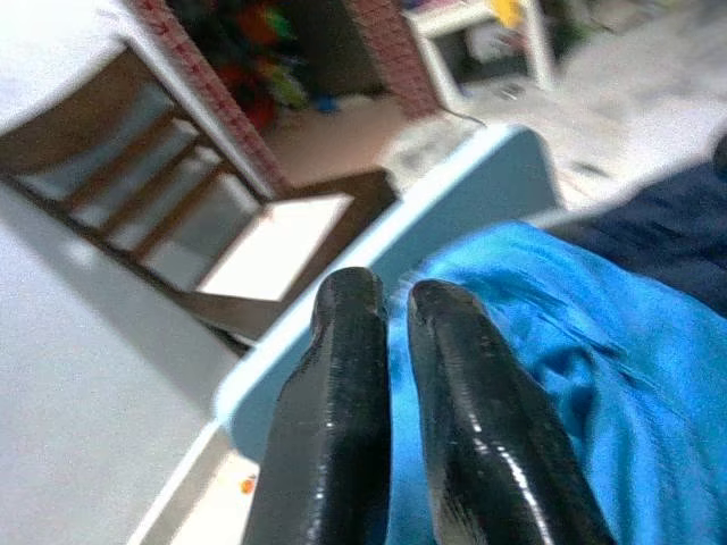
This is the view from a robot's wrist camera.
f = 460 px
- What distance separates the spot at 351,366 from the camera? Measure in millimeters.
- About 65 mm from the camera.
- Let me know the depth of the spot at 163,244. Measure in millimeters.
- 971 mm from the camera.
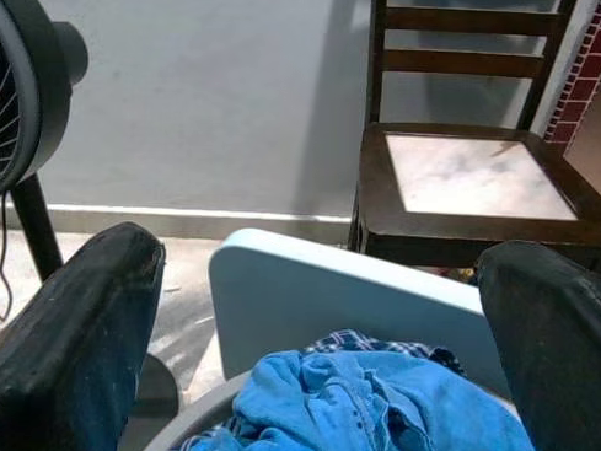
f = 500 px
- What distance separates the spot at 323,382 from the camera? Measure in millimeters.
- About 306 mm from the camera.
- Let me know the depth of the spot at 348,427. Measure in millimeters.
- 255 mm from the camera.
